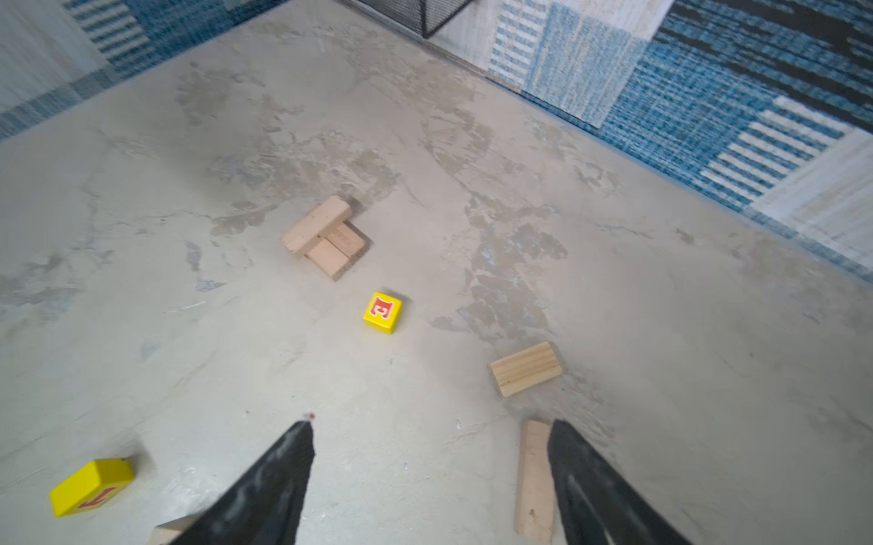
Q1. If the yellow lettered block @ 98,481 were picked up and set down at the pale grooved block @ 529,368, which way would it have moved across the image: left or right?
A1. Right.

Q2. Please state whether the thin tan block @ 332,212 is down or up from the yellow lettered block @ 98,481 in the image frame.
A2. Up.

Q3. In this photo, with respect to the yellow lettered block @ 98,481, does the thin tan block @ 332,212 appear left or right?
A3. Right.

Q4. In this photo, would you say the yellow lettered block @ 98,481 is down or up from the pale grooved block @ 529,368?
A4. Down.

